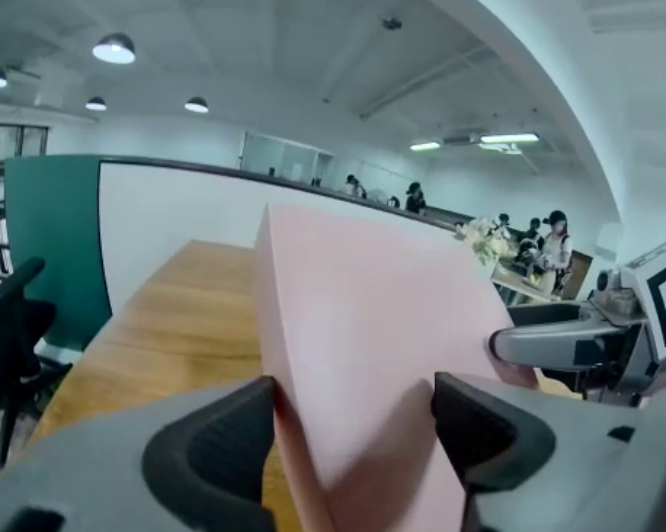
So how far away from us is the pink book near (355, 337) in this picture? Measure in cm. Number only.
9.3

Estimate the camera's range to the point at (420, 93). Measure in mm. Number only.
3496

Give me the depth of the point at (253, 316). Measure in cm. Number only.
38.6

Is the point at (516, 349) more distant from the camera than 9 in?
No

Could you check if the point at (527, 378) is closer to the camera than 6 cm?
No

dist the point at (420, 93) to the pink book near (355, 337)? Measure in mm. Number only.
5155

